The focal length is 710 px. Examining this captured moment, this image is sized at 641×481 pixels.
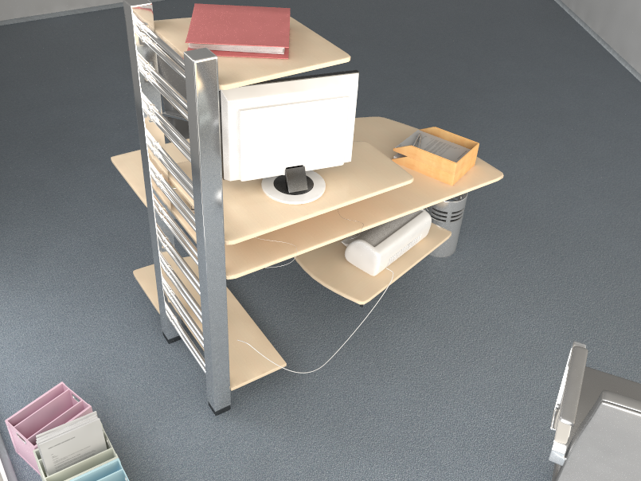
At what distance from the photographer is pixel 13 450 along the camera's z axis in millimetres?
2760

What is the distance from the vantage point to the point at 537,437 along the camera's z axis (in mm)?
2931

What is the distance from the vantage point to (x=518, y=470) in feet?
9.20

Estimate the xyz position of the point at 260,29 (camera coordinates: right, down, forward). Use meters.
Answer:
(-0.19, -0.68, 2.28)

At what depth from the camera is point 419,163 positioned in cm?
310

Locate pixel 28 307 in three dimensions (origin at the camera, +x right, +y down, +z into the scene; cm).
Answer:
(-138, 32, 337)

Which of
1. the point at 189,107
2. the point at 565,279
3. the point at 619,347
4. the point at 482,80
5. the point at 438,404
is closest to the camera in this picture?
the point at 189,107

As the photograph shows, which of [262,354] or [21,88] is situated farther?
[21,88]

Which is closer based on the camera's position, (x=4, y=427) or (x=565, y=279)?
(x=4, y=427)

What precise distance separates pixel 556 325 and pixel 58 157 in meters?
3.09

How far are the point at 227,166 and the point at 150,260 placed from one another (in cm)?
129

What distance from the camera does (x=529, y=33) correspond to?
647 centimetres

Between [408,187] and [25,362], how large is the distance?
1829 millimetres

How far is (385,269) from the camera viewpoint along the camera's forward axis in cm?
329

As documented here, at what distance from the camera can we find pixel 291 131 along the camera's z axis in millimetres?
2558

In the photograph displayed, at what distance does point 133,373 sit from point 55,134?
2.18m

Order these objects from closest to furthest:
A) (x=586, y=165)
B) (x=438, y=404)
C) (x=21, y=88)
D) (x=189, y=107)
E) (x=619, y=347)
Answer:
(x=189, y=107)
(x=438, y=404)
(x=619, y=347)
(x=586, y=165)
(x=21, y=88)

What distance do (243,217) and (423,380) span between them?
1183 millimetres

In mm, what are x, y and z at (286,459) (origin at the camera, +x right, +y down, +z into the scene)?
(-134, 858, 2790)

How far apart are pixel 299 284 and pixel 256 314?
30cm

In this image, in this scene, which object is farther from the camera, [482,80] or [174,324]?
[482,80]

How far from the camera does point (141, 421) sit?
2894 millimetres

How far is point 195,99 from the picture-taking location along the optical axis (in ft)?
6.71
